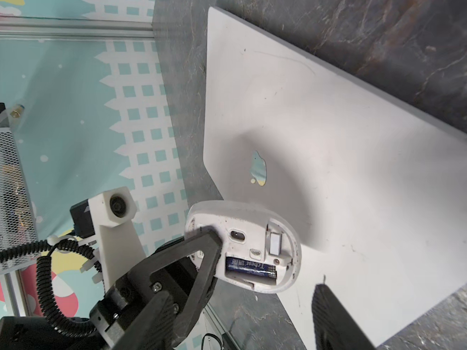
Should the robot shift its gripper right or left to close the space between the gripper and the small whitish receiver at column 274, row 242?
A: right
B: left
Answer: A
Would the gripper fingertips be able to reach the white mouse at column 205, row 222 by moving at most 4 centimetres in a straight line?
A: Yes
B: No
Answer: B
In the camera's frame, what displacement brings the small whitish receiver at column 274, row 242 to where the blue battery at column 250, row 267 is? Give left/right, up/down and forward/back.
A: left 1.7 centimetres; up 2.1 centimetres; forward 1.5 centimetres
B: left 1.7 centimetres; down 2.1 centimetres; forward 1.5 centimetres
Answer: B
